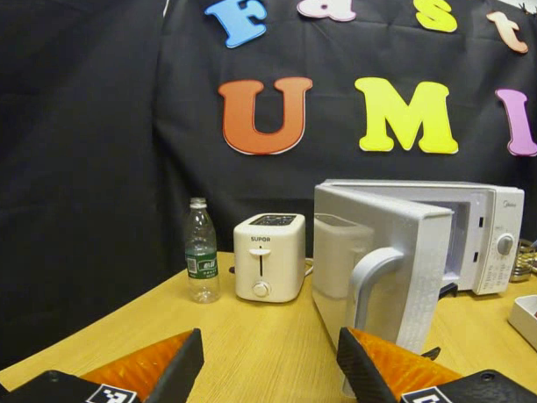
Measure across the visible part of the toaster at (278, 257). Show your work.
Real span: about 12.6 cm
Edges: (234, 257), (304, 257)
Span in the image = 304 - 234 = 70 px
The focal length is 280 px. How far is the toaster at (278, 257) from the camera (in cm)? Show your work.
Distance from the camera = focal length * real span / span in the image = 280 * 12.6 / 70 = 50.4 cm
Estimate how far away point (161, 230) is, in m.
0.871
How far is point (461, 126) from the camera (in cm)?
74.9
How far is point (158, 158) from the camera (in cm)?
84.9
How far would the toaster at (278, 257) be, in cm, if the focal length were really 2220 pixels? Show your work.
Distance from the camera = focal length * real span / span in the image = 2220 * 12.6 / 70 = 399.6 cm
